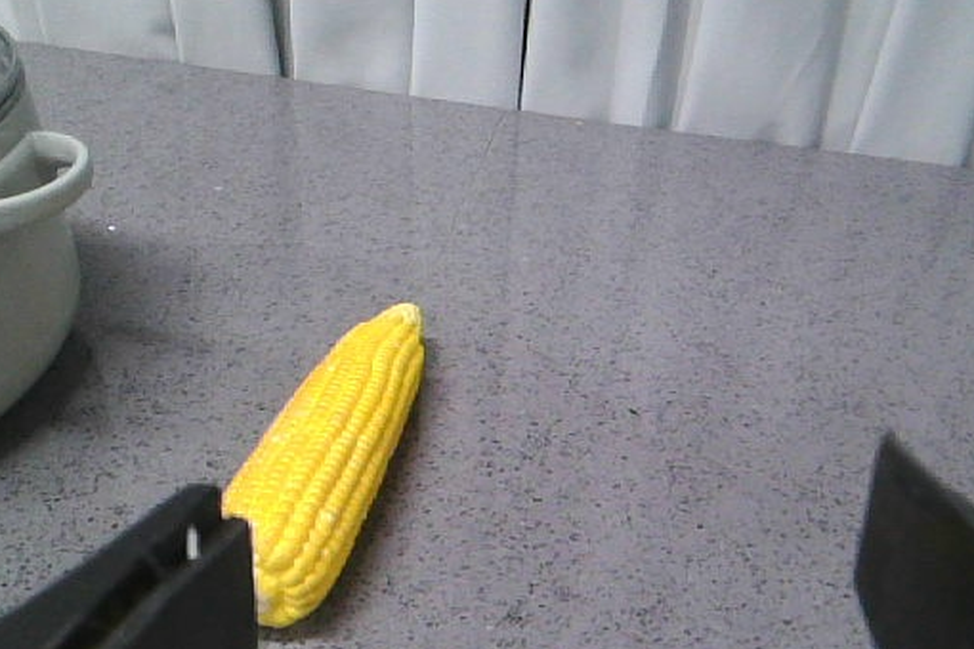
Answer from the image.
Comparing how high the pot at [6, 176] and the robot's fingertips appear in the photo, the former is higher.
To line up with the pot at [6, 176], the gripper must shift left.
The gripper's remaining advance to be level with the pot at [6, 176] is 25 cm.
